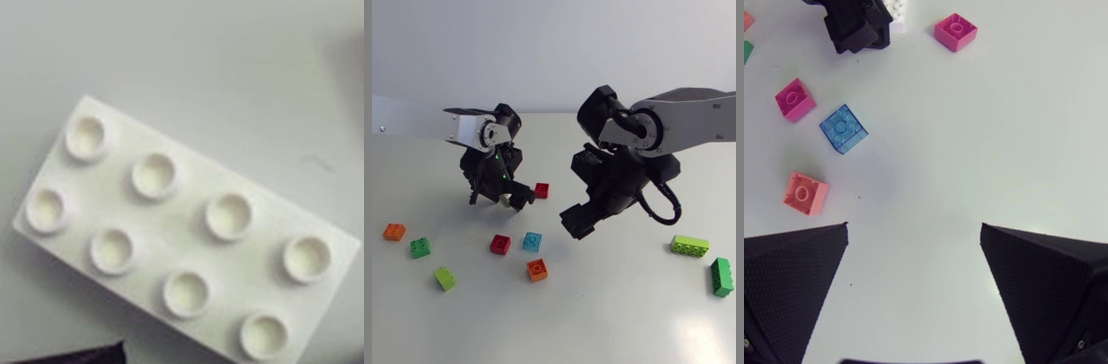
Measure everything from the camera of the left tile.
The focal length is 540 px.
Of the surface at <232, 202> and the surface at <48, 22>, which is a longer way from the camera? Farther: the surface at <48, 22>
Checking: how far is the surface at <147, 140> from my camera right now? Depth: 10.5 centimeters.
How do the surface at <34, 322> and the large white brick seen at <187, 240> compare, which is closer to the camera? The large white brick seen at <187, 240> is closer.
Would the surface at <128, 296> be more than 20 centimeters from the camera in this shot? nope
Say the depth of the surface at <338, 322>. Roughly 11.0 centimeters.
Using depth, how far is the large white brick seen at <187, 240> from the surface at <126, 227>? 1.2 centimeters
